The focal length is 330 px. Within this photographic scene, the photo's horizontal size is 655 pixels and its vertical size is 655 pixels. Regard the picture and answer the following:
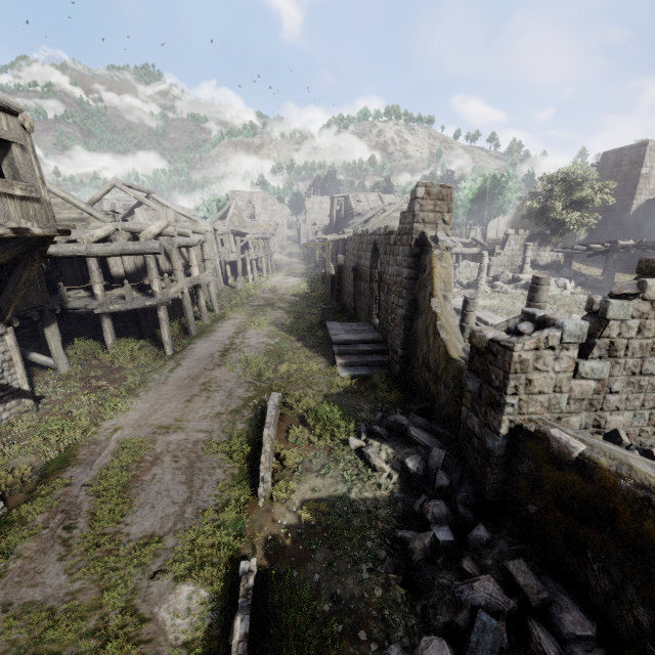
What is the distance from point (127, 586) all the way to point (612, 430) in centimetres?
976

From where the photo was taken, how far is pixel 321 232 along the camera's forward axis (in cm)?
7356

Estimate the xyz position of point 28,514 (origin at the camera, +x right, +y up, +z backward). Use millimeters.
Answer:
(-6191, -3863, -6773)

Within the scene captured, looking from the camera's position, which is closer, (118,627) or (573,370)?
(118,627)

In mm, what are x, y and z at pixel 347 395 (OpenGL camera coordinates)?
(706, -2406, -11578)

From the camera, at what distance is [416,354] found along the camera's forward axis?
11180 millimetres

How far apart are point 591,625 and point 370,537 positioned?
3460 millimetres

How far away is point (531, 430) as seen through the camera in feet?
19.6

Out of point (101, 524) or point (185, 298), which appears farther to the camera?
point (185, 298)

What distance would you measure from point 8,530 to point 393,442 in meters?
8.45

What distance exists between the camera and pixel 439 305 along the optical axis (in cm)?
1003

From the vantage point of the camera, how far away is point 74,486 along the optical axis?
24.2 feet

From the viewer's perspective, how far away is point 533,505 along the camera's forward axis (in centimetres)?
582

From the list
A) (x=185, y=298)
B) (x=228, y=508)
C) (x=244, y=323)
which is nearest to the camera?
(x=228, y=508)

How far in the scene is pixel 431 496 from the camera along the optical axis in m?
7.34

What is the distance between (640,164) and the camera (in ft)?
89.7

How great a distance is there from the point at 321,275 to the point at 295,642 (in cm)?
3645

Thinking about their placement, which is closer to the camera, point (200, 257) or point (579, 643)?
point (579, 643)

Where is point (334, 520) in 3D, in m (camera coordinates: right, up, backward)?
(0.14, -4.07, -6.91)

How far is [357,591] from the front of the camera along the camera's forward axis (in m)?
5.72

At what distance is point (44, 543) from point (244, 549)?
3.71m

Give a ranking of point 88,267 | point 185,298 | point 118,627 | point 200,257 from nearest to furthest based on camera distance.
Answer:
point 118,627
point 88,267
point 185,298
point 200,257

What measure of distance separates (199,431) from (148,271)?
8014mm
